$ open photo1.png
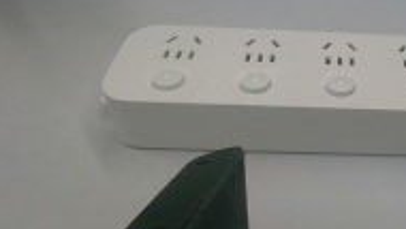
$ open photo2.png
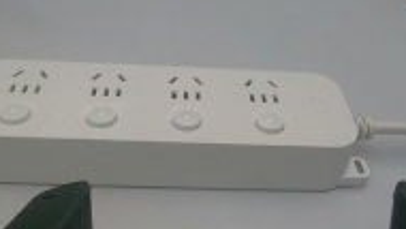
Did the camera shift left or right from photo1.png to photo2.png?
Right
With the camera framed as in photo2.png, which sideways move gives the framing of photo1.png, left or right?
Left
